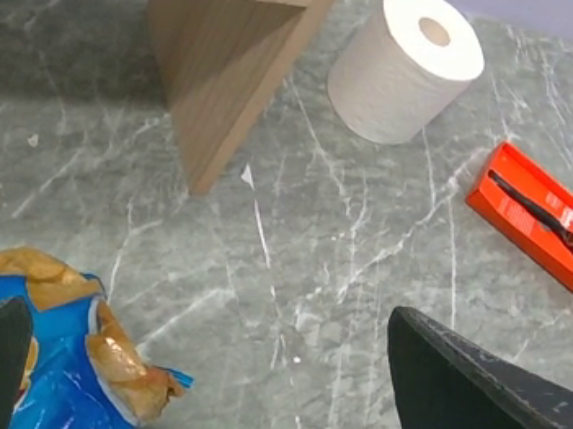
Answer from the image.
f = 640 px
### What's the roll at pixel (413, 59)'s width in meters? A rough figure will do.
0.14

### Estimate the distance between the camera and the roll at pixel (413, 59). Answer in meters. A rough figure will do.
0.55

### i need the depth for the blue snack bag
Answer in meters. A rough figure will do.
0.31

